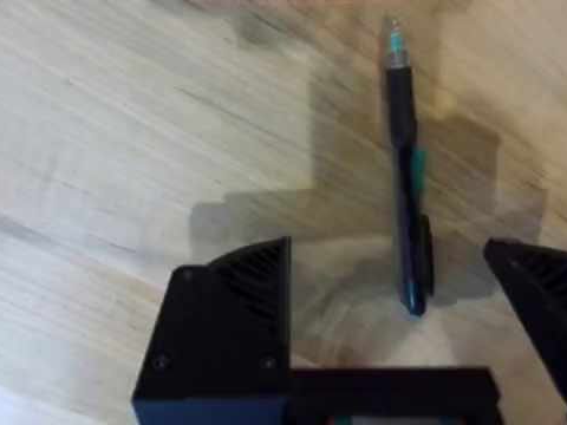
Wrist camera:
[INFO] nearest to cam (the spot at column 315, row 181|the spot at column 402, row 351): The spot at column 315, row 181.
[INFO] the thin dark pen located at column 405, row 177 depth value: 0.202 meters.
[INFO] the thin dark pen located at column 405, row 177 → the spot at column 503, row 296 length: 0.100 meters.
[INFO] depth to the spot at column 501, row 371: 0.259 meters.
